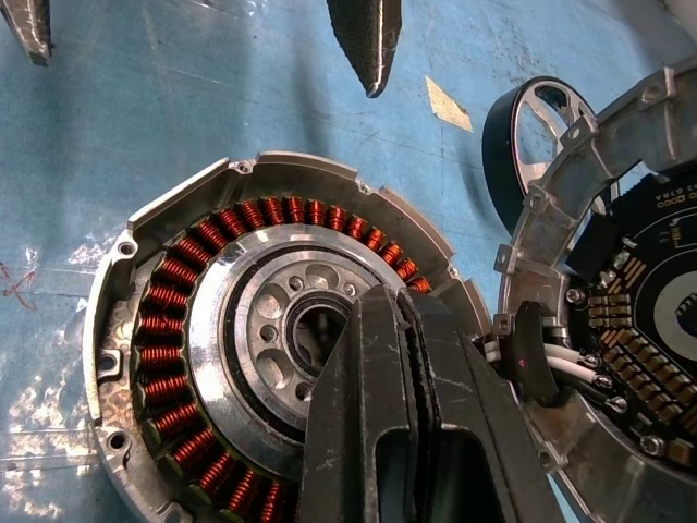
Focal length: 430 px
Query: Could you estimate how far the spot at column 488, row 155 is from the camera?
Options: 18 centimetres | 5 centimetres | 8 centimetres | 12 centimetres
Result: 18 centimetres
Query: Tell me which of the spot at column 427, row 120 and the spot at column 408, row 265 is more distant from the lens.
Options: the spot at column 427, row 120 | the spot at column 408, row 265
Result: the spot at column 427, row 120
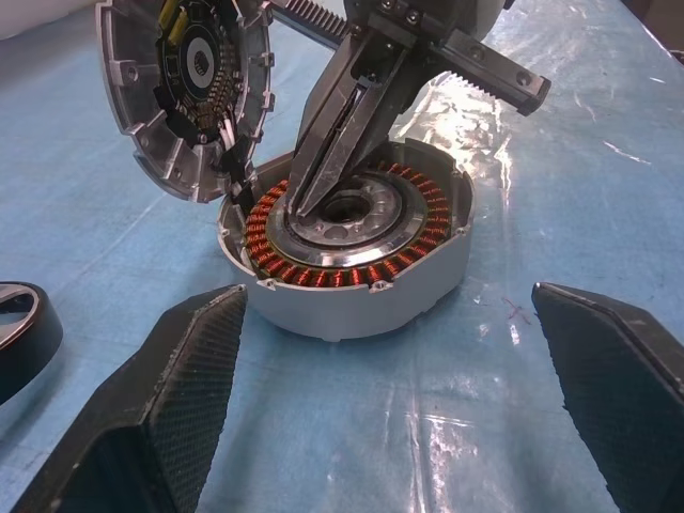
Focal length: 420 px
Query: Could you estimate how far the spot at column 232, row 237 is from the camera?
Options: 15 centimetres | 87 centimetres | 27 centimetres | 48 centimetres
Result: 15 centimetres
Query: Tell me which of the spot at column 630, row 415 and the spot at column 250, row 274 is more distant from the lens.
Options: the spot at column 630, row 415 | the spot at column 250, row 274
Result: the spot at column 250, row 274
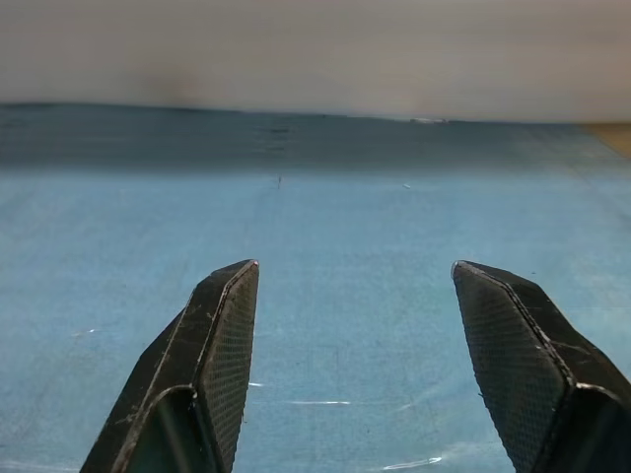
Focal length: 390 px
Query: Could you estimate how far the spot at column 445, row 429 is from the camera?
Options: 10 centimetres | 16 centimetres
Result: 16 centimetres
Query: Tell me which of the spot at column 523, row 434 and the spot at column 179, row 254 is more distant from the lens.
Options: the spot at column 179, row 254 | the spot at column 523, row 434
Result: the spot at column 179, row 254
